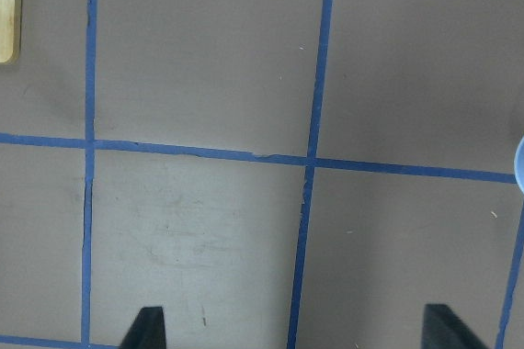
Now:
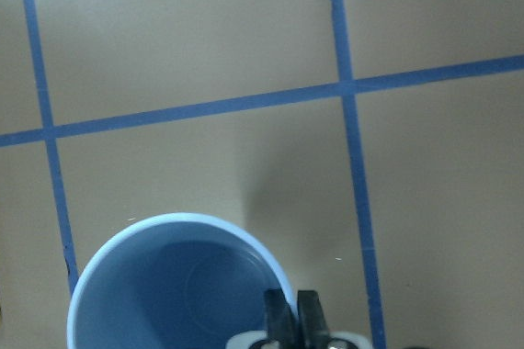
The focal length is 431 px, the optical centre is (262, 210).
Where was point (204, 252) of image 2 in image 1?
out of view
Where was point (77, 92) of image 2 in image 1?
out of view
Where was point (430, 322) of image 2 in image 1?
[355, 109]
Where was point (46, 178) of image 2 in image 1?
out of view
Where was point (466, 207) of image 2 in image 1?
[395, 30]
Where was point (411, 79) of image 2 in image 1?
out of view
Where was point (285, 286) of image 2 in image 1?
moved
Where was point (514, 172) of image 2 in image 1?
[430, 11]
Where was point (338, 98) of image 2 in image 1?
out of view
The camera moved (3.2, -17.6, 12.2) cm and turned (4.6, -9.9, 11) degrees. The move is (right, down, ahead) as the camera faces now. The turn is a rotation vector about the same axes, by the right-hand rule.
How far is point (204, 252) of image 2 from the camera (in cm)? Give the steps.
Same point in image 1: out of view, so can't triangulate
Depth: about 25.0 cm
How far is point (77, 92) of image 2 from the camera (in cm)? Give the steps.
Same point in image 1: out of view, so can't triangulate
Depth: about 33.6 cm
